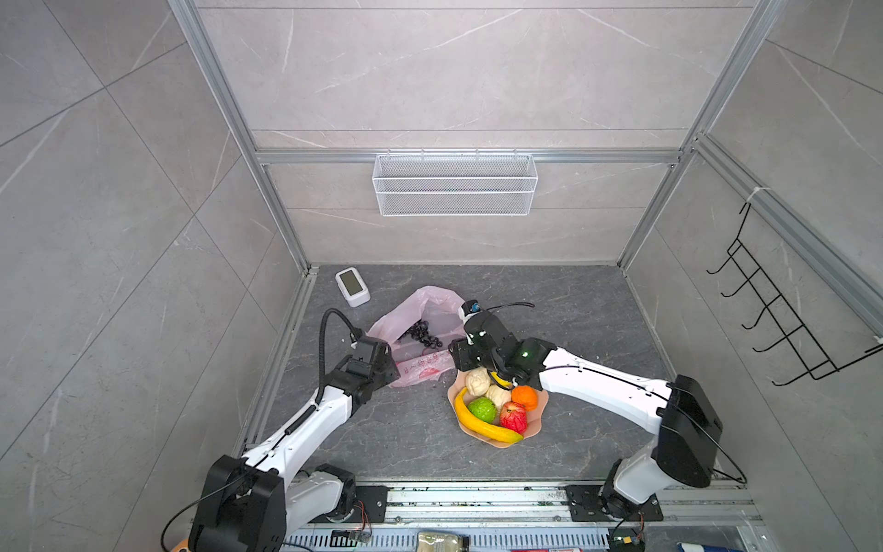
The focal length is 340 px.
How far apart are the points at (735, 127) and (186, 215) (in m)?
1.27
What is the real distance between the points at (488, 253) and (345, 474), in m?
0.84
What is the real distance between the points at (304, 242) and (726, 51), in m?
1.28
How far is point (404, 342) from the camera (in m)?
1.02
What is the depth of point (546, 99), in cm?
83.5
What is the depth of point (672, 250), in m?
1.03
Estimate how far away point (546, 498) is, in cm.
76.2
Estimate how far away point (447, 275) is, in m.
1.21
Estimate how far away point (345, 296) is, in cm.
109.8
